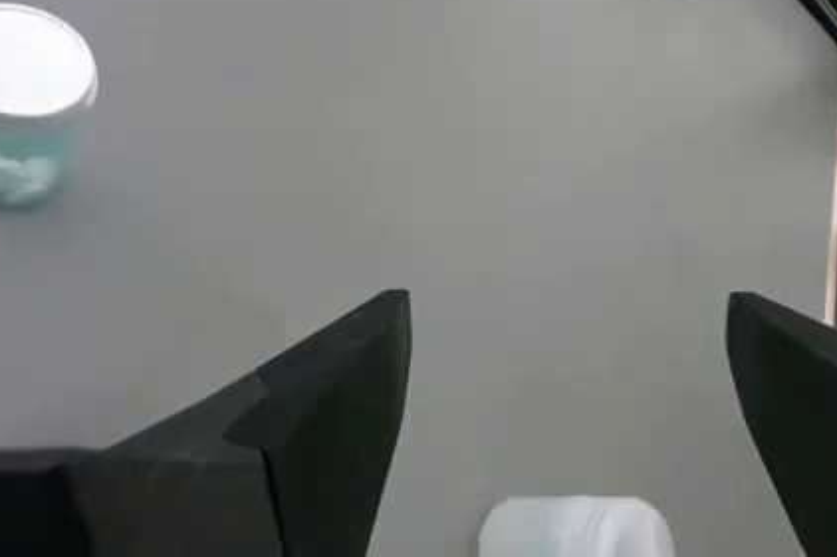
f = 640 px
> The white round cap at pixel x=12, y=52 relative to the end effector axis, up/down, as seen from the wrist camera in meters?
up by 0.040
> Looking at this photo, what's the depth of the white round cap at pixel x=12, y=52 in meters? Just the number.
0.139
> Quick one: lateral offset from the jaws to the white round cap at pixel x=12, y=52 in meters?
left by 0.119
